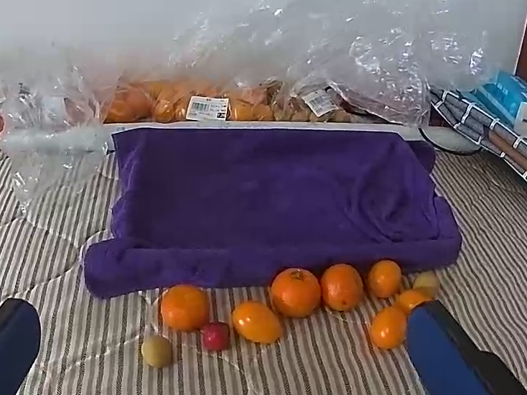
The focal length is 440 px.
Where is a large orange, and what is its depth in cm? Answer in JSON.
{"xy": [296, 296], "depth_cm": 35.1}
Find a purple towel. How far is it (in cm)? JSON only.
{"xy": [213, 209], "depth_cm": 46.9}
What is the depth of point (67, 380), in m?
0.307
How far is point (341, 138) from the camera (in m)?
0.548
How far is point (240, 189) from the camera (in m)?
0.497
